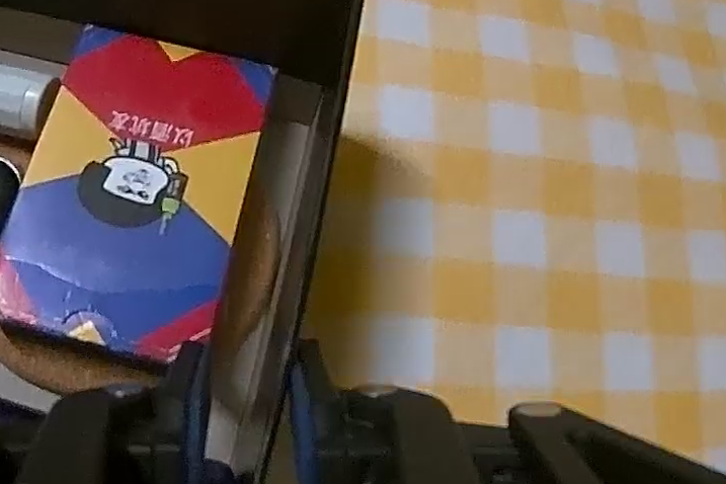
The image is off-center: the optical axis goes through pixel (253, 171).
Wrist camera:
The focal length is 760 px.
Q: Compute the position of the colourful card pack relative to the camera in m. Axis convention: x right, y down, z forward.
A: -0.036, 0.017, 0.191
